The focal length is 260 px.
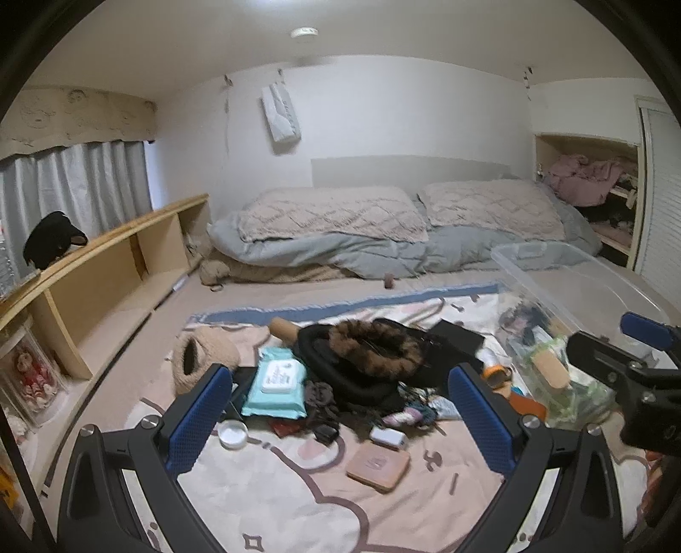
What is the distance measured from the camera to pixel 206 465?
304 millimetres

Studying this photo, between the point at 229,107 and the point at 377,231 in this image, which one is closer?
the point at 377,231

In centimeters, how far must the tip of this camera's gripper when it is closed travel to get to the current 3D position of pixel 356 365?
26.7

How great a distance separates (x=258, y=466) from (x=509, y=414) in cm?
37.8

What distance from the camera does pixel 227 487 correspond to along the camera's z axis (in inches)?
10.86

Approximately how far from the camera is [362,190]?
3.391 ft

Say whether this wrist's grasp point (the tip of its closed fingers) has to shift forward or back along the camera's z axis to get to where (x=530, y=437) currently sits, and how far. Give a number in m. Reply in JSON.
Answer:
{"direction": "back", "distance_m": 0.078}

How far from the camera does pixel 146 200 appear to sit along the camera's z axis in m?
1.043

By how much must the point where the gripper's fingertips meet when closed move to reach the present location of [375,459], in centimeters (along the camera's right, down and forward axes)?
(5.2, 19.8, 17.9)

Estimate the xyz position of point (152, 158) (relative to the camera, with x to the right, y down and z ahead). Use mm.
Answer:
(-1051, -761, 1060)

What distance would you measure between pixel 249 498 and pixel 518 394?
468mm

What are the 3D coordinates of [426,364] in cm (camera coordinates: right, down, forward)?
(15.3, 12.6, 42.3)

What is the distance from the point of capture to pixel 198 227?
126.2 cm

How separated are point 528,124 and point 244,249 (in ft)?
5.923

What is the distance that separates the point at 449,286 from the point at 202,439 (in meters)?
0.834

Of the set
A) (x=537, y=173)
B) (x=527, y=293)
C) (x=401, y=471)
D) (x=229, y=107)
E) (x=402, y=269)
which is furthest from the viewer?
(x=537, y=173)

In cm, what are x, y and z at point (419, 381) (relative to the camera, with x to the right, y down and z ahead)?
(13.7, 15.0, 40.6)

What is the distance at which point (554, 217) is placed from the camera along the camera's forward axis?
2.818 ft

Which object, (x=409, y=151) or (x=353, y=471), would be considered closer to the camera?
(x=353, y=471)

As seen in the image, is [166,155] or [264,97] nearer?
[264,97]

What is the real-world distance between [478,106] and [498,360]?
56.86 inches

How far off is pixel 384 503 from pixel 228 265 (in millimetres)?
871

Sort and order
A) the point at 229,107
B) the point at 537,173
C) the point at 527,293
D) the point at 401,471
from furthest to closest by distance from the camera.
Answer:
1. the point at 537,173
2. the point at 229,107
3. the point at 527,293
4. the point at 401,471

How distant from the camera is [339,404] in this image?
1.259 feet

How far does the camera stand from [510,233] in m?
0.907

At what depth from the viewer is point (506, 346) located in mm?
479

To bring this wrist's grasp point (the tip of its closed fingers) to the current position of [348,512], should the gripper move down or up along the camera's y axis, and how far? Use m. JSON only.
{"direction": "down", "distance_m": 0.247}
